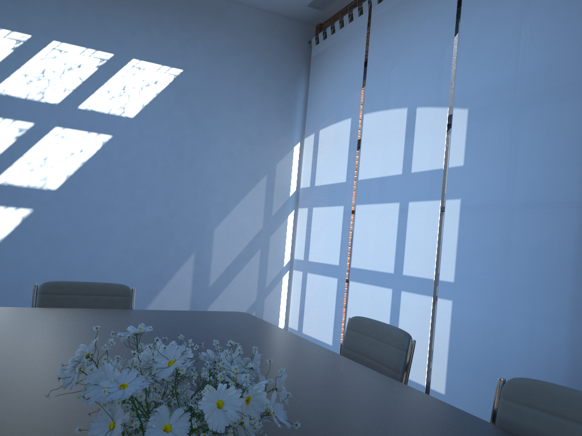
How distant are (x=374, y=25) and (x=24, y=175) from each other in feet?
12.3

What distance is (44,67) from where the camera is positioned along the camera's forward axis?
5.01m

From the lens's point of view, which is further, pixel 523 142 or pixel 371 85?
pixel 371 85

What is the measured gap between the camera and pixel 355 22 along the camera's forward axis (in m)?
5.30

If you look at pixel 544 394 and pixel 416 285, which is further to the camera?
pixel 416 285

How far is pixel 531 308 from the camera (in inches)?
123

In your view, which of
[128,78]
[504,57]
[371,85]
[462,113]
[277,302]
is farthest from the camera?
[277,302]

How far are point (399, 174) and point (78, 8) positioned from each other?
3.66 meters

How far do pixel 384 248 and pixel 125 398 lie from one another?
4.02m

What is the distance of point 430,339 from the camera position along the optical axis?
15.4 feet

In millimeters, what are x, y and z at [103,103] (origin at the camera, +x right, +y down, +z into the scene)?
(-1957, -1407, 5263)

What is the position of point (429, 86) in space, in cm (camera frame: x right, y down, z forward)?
(114, -126, 415)

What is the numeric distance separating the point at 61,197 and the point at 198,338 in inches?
142

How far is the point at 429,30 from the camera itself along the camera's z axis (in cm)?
421

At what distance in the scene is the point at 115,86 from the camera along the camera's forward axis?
5.31 meters

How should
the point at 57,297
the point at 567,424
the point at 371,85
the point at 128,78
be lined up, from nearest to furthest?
the point at 567,424 → the point at 57,297 → the point at 371,85 → the point at 128,78

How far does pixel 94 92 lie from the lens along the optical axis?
522cm

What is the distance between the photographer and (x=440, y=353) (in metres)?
3.79

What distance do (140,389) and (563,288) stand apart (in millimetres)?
2932

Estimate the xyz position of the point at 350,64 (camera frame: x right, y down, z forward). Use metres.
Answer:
(0.63, -1.84, 5.33)

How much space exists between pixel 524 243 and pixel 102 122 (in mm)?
4213

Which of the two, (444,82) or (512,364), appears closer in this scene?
(512,364)

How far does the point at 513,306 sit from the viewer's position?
3237mm
